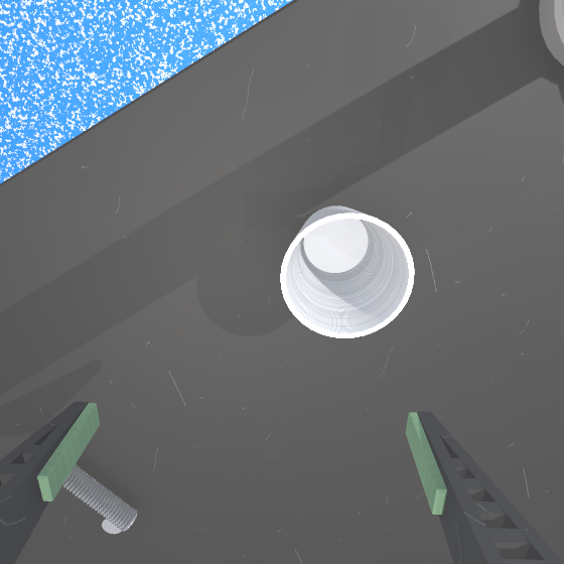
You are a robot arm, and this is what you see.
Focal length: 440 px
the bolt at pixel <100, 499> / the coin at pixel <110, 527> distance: 0.058m
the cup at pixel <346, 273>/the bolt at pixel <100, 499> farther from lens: the bolt
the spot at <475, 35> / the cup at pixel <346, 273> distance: 0.172m
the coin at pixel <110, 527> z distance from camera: 0.429m
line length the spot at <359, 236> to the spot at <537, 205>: 0.126m
